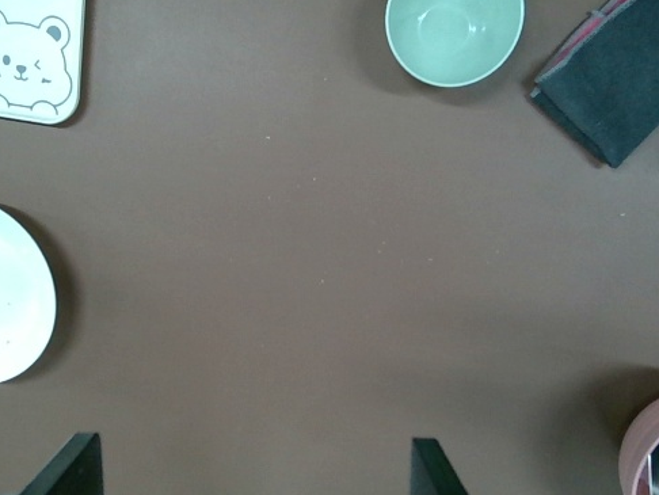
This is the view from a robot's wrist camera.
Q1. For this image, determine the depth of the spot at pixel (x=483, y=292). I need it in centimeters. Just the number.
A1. 57.0

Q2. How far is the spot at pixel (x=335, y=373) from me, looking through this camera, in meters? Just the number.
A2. 0.595

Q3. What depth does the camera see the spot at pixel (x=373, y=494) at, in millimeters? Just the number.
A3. 621

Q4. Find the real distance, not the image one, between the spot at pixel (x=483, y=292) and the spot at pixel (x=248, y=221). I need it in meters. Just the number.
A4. 0.262

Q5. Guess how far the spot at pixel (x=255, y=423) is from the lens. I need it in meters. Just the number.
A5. 0.611

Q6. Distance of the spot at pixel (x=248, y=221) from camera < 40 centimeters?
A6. No.

